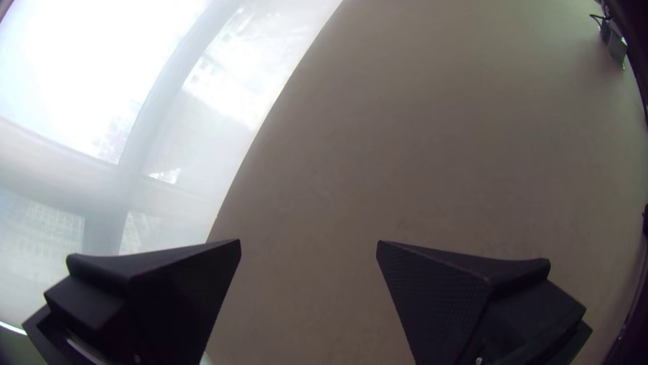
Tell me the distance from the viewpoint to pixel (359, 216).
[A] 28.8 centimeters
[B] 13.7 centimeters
A
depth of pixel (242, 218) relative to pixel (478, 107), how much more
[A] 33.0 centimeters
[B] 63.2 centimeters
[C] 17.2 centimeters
C
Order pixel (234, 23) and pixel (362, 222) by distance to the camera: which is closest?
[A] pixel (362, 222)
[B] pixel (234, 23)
A
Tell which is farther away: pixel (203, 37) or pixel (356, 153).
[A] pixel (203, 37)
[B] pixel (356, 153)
A
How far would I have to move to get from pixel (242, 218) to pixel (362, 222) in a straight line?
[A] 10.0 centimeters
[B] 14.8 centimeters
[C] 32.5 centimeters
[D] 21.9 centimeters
D
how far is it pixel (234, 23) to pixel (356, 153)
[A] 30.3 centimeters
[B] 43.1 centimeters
B
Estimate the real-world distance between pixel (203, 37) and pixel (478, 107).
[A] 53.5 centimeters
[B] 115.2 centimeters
A
